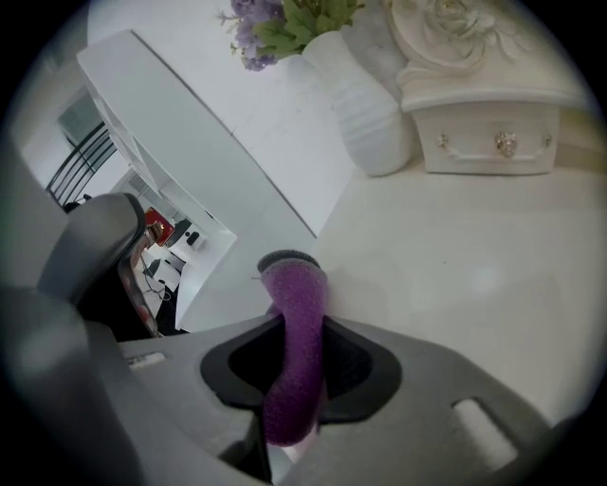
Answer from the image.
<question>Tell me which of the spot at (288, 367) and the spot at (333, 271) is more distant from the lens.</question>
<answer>the spot at (333, 271)</answer>
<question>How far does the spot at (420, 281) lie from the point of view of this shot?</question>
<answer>0.086m</answer>
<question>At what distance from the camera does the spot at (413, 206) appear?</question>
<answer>0.127m</answer>
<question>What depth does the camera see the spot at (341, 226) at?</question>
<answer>0.175m</answer>
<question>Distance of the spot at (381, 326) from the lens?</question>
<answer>0.085m</answer>
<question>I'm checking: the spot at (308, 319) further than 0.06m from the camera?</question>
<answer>yes</answer>
